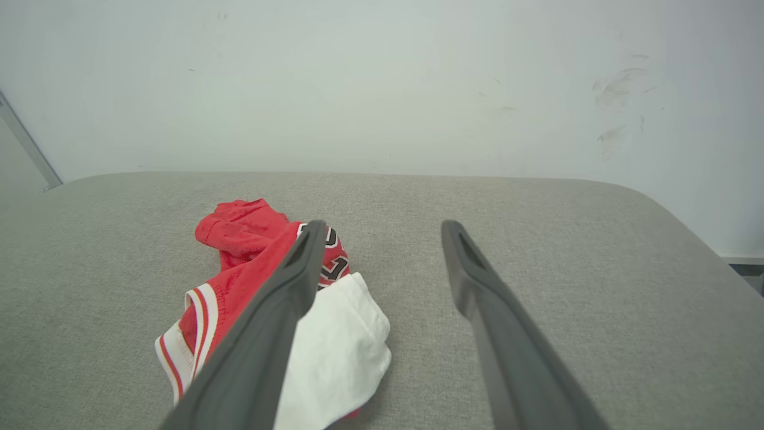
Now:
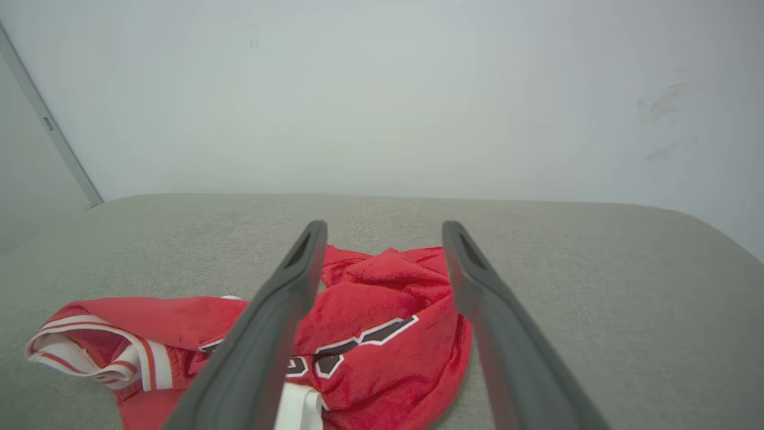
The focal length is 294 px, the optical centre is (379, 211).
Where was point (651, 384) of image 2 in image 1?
[587, 328]
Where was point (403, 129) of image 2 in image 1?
[375, 107]
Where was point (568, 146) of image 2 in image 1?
[530, 126]
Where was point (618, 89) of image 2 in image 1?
[576, 72]
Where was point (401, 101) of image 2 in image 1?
[373, 79]
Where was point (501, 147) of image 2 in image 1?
[469, 126]
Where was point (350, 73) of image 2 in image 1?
[321, 49]
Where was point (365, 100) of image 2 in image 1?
[337, 77]
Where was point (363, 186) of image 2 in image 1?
[337, 164]
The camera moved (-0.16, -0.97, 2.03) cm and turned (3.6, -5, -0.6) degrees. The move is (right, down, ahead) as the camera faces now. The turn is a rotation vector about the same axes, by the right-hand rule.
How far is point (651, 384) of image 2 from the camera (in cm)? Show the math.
Same point in image 1: (587, 328)
Lens distortion: too large to triangulate
Estimated depth ~ 19.9 cm
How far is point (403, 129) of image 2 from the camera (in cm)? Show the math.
Same point in image 1: (375, 107)
Lens distortion: small
With the camera's turn undone = (375, 107) rotated by (-3.6, 5, 0.6) degrees = (402, 127)
Parallax in y = 127 - 129 = -2 px, too small to triangulate
Estimated depth ~ 59.5 cm
